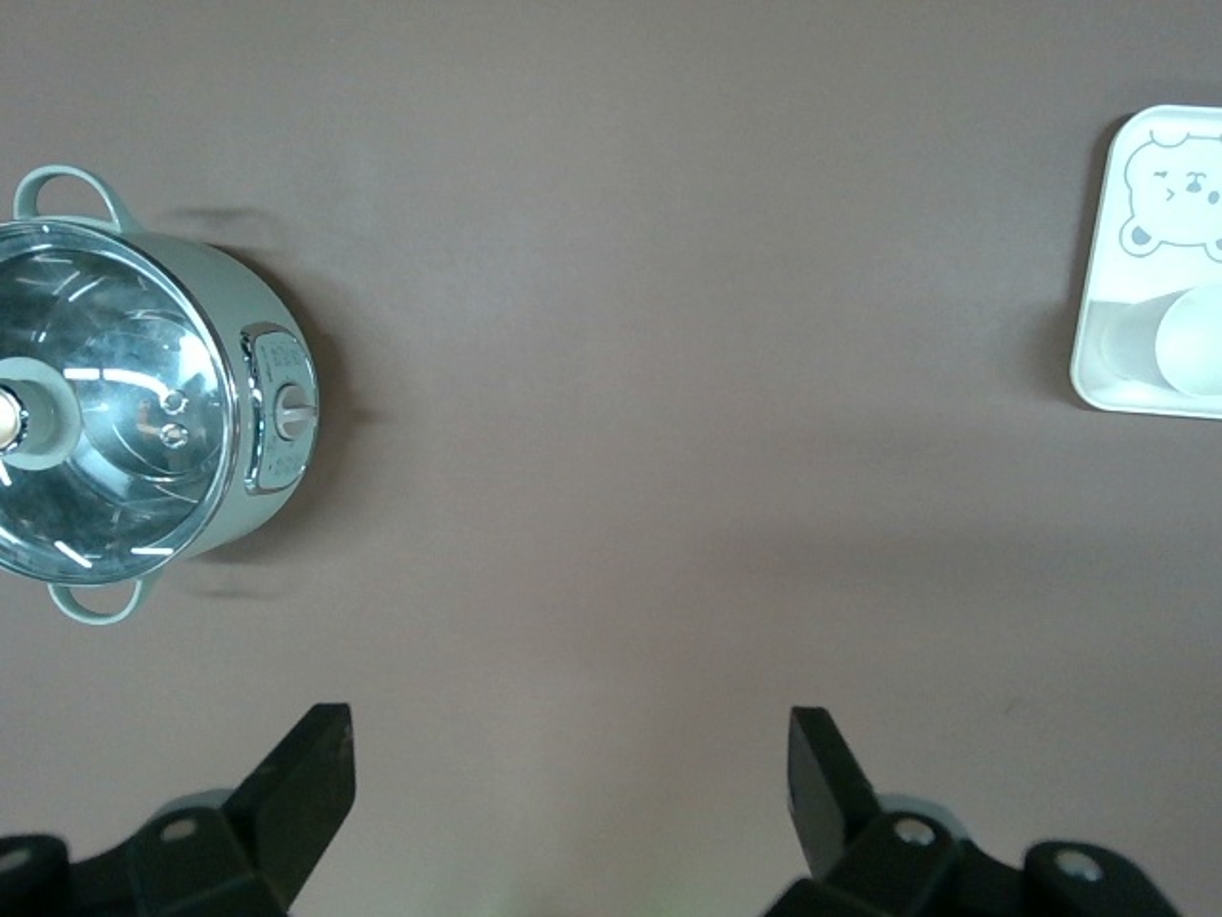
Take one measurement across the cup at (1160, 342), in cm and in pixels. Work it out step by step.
True size ≈ 6.1 cm
Opposite edges: (1160, 297), (1160, 386)
Size in pixels = 386 - 297 = 89 px
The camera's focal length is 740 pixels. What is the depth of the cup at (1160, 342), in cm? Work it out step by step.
Distance = focal length · true size / size in pixels = 740 · 6.1 / 89 = 50.7 cm
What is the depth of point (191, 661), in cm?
65.6
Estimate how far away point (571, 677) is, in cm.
63.8
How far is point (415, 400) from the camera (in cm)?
60.7
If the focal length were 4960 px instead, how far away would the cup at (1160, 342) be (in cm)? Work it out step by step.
Distance = focal length · true size / size in pixels = 4960 · 6.1 / 89 = 340.0 cm
